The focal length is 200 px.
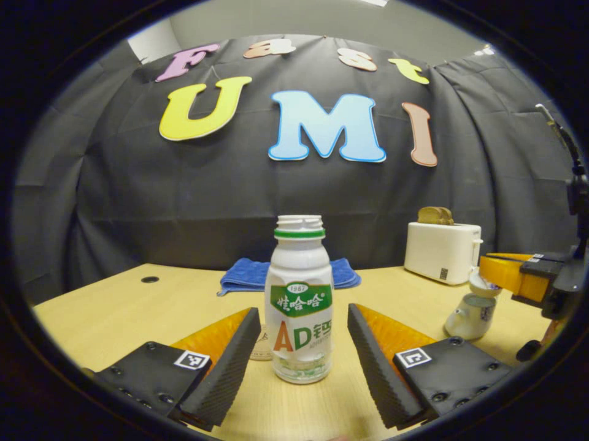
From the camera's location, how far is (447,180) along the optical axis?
25.37 inches

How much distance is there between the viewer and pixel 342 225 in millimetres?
611

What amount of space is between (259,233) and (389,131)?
63.4cm

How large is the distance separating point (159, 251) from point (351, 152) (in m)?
0.77

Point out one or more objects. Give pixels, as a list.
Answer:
- lid (480,283)
- worktop (109,312)

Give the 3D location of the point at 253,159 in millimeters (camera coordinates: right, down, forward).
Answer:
(-131, -218, 582)

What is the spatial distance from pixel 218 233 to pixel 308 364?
20.62 inches

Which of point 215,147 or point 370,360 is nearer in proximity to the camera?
point 370,360

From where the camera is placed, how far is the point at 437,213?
0.45 m

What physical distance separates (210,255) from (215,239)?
66mm

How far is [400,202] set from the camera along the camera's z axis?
24.21 inches

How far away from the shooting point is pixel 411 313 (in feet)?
0.97

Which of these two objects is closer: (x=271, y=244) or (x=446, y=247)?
(x=446, y=247)

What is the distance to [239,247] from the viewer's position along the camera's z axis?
23.49 inches

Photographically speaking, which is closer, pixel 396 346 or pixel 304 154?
pixel 396 346

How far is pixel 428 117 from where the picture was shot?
2.060 ft

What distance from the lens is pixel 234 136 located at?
573 mm

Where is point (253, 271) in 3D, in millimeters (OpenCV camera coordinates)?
(-118, 163, 531)
